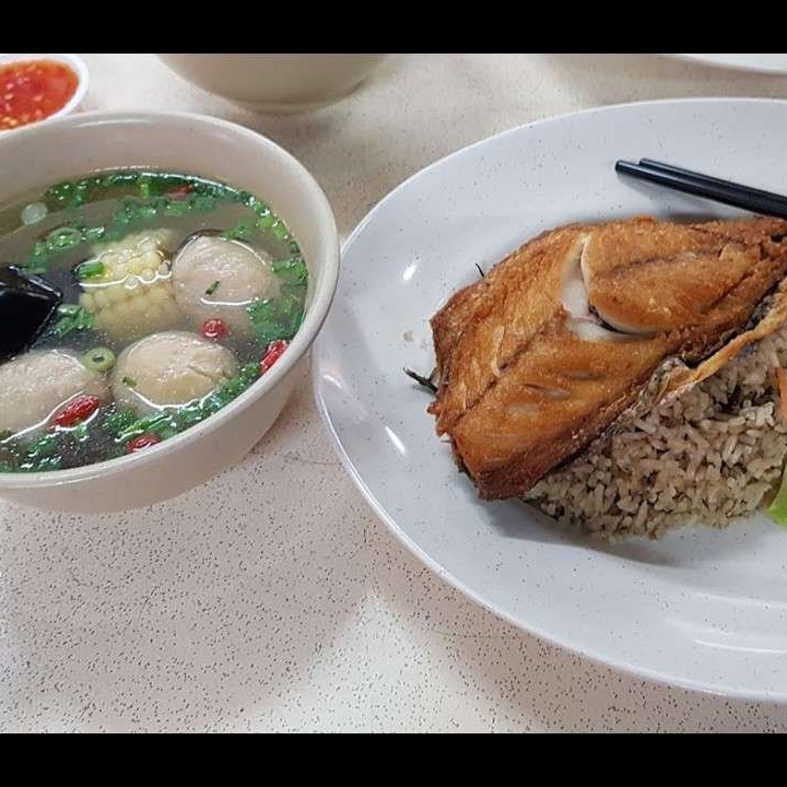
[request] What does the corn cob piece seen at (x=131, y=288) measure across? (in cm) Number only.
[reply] 3.5
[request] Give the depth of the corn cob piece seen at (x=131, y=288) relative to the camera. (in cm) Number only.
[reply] 35.8
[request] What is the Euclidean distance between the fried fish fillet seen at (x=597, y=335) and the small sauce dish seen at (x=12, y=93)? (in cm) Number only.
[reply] 30.9
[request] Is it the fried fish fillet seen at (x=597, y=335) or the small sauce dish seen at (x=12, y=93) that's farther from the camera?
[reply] small sauce dish
